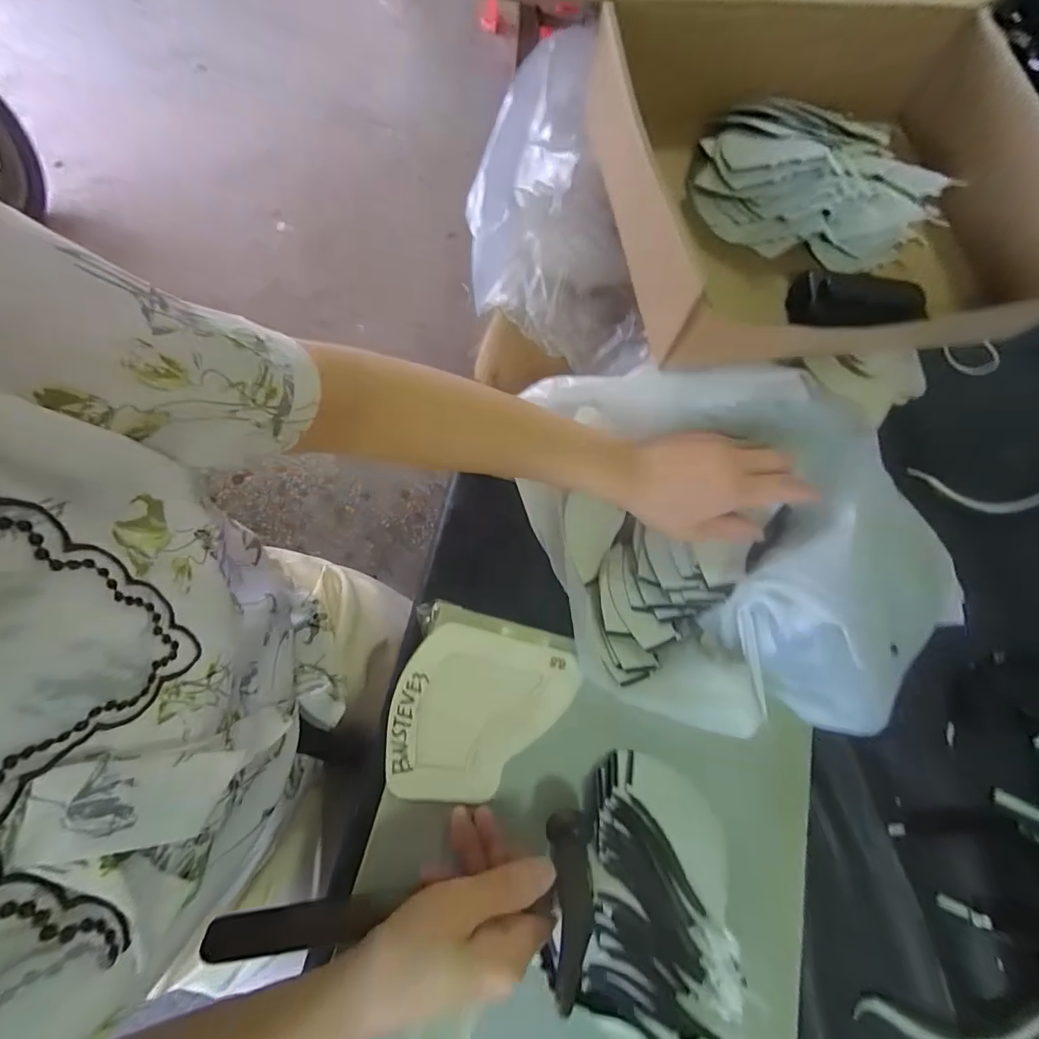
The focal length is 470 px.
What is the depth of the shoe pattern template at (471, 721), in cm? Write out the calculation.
Opposite edges: (390, 701), (573, 701)
Physical size ≈ 12.9 cm
Size in pixels = 573 - 390 = 183 px
Distance = focal length · physical size / size in pixels = 470 · 12.9 / 183 = 33.1 cm
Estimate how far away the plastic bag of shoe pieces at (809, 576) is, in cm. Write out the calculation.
Opposite edges: (540, 544), (943, 547)
Physical size ≈ 29.7 cm
Size in pixels = √((943 - 540)² + (547 - 544)²) = 403 px
Distance = focal length · physical size / size in pixels = 470 · 29.7 / 403 = 34.6 cm
